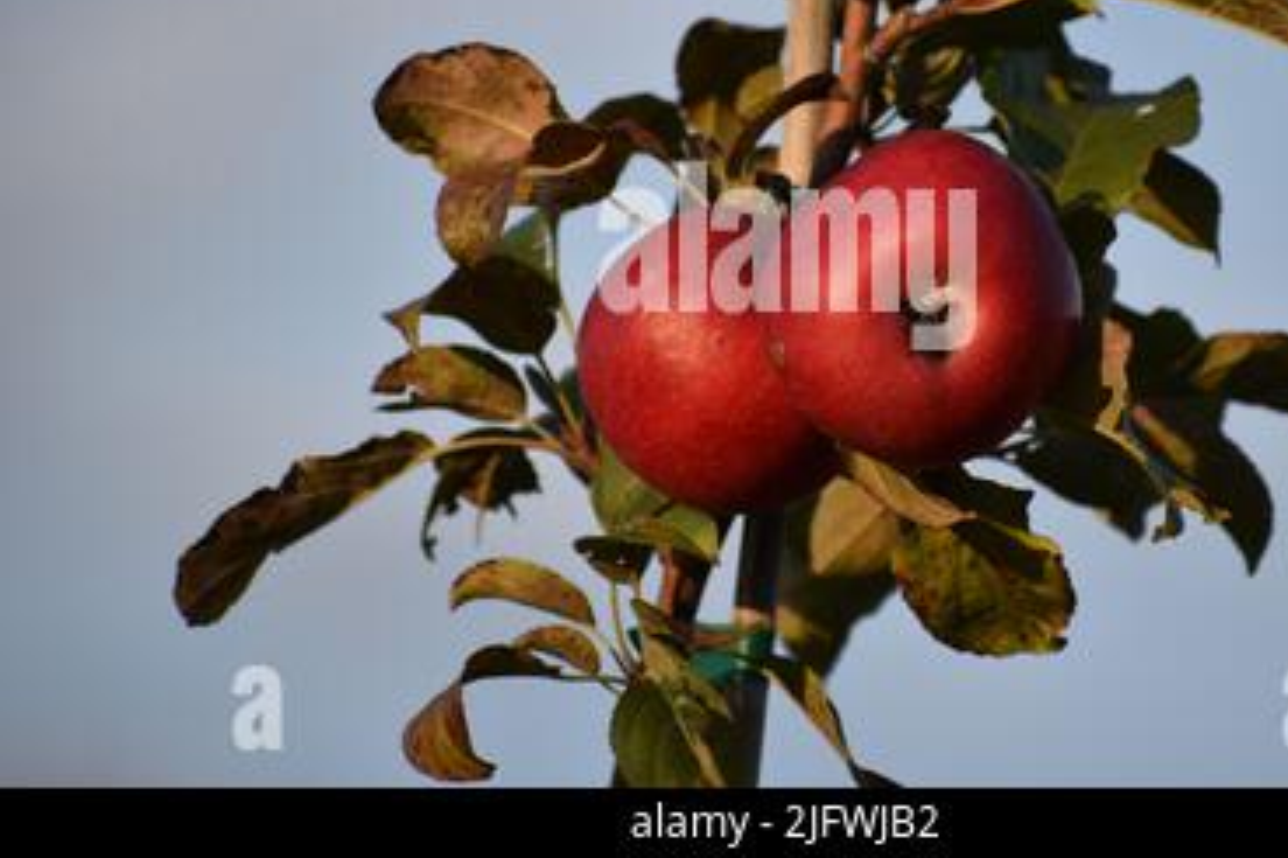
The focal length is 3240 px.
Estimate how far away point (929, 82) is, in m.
0.891
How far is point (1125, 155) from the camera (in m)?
0.855
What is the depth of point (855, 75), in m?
0.844
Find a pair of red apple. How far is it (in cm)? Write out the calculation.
Position in the image: (848, 348)
Edges: (593, 418), (1065, 250)
Span in pixels = √((1065 − 593)² + (418 − 250)²) = 501 px
Real span ≈ 11.8 cm
Distance = focal length × real span ÷ span in pixels = 3240 × 11.8 ÷ 501 = 76.3 cm
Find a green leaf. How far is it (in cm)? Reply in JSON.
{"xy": [1268, 19], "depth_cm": 78.3}
